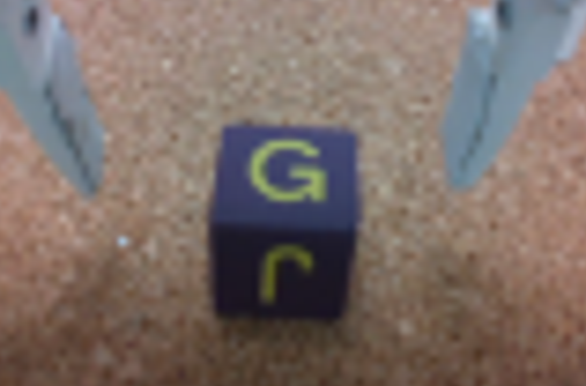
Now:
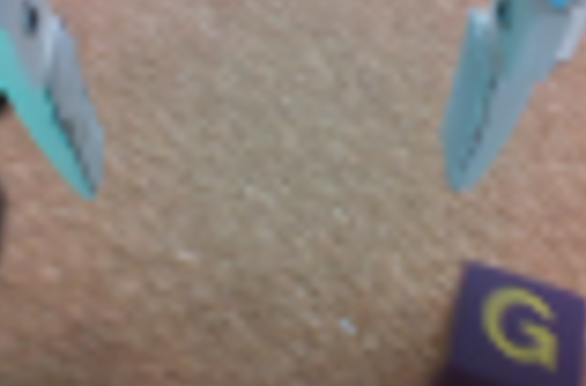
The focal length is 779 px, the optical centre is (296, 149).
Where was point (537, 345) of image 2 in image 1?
[307, 184]
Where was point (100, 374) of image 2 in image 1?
out of view
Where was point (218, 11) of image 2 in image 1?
out of view
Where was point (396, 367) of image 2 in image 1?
[181, 265]
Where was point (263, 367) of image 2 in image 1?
[24, 303]
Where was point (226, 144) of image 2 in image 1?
out of view
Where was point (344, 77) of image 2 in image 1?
[89, 4]
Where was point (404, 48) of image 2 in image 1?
out of view
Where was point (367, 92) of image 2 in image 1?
[116, 13]
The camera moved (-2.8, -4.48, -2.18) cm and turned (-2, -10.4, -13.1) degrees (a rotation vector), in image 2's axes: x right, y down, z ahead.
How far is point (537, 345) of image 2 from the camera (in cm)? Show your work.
Match in image 1: (307, 184)
Lens distortion: small
Without the rotation = (307, 184) rotated by (2, 10.4, 13.1) degrees = (444, 175)
Disparity in y = 175 - 345 = -170 px
Pixels from centre = 175 - 149 = 26 px
Depth = (focal length * move down - pixels from centre * move ahead) / disparity = (779 * (-4.48) - 26 * (-2.18)) / (-170) = (-3489.92 - (-56.68)) / (-170) = -3433.24 / (-170) = 20.2 cm
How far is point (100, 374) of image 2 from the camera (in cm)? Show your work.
Match in image 1: out of view, so can't triangulate
Depth ~ 22.5 cm
